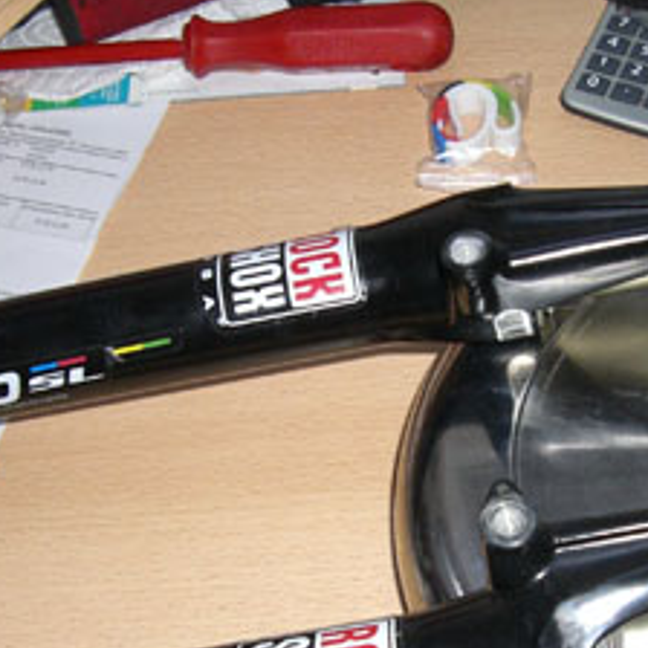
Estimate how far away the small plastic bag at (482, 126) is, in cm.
61.0
